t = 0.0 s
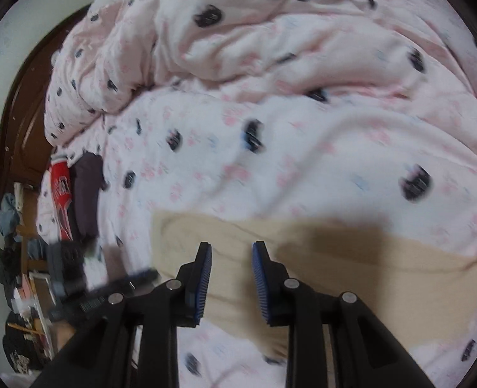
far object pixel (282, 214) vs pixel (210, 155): pixel (210, 155)
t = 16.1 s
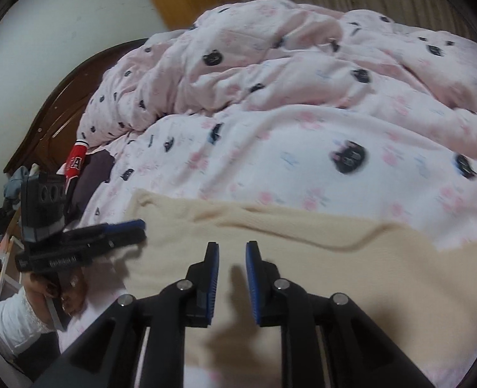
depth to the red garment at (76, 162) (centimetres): 36.3
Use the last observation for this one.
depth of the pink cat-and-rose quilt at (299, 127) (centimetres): 18.6
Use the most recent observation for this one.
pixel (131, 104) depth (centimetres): 48.4
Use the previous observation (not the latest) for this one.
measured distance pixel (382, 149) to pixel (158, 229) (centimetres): 26.3
